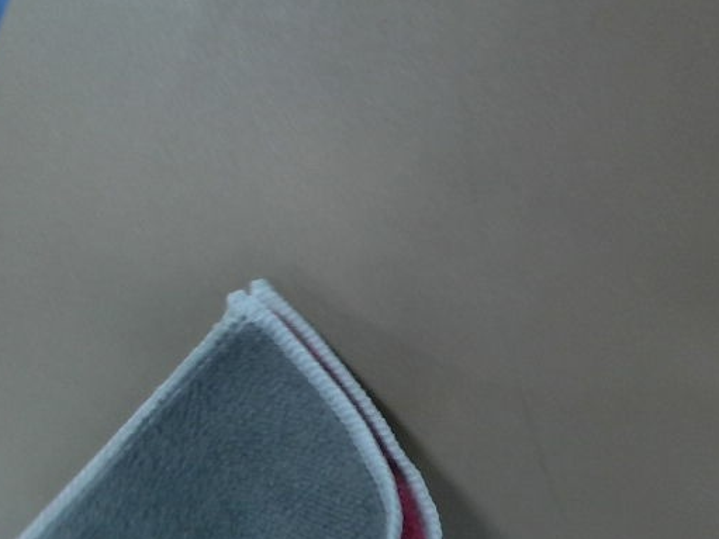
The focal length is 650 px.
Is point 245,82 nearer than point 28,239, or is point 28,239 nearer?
point 245,82

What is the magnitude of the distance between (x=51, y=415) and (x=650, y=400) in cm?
19.8

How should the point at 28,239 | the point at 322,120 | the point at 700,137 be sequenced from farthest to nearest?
the point at 28,239 → the point at 322,120 → the point at 700,137

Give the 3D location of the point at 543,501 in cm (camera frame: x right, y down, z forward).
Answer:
(5.4, 6.9, 19.2)

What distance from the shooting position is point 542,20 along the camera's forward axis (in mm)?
187

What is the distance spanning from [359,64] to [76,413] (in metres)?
0.154

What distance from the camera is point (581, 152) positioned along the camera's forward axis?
18.6cm

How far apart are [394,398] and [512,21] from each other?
0.116 metres

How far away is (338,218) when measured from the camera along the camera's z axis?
0.202 metres

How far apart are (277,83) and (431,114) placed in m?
0.050

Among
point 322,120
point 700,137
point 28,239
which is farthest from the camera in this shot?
point 28,239

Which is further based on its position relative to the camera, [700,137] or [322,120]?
[322,120]

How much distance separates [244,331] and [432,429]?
0.066 m

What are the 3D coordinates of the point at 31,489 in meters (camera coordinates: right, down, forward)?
(-0.120, 0.080, 0.232)

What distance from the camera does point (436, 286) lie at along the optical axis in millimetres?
196

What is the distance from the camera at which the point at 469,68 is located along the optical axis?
19.2 cm

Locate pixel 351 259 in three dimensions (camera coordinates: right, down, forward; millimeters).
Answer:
(-3, -3, 202)

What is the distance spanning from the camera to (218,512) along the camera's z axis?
0.650 ft

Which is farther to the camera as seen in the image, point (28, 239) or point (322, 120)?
point (28, 239)

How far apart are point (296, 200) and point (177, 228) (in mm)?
42

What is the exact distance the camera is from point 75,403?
226 millimetres

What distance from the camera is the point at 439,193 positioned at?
195mm

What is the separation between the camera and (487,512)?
19.6cm
